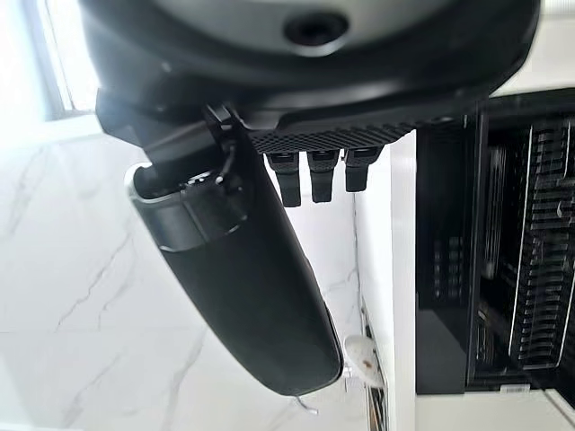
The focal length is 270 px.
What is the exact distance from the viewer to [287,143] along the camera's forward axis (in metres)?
0.090

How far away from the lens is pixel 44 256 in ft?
3.243

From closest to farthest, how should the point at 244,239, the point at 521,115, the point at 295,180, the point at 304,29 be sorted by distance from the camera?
the point at 304,29 < the point at 244,239 < the point at 295,180 < the point at 521,115

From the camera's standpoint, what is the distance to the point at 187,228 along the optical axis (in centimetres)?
6.6

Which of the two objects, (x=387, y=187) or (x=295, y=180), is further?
(x=387, y=187)

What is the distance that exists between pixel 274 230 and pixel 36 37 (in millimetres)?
1417

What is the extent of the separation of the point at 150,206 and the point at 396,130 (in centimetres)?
6.5

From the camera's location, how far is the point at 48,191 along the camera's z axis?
940 mm

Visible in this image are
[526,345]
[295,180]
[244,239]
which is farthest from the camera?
[526,345]

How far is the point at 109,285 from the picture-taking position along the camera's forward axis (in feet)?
3.225

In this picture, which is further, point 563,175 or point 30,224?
point 30,224

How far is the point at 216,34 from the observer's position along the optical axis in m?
0.041

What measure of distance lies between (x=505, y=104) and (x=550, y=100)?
66 millimetres

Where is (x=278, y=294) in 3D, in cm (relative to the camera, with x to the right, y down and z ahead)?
(-0.2, 2.0, 7.8)

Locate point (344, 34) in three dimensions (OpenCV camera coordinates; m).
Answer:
(0.009, -0.030, 0.043)

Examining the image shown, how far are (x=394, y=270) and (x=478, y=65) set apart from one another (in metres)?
0.474

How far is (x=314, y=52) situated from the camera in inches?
1.74

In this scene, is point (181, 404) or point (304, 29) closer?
point (304, 29)

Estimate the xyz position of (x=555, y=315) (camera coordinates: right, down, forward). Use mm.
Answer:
(496, 169, 493)

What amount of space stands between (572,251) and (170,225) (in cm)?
65.7

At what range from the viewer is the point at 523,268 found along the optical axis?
0.486 metres

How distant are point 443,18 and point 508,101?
1.700ft

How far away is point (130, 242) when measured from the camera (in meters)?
0.947
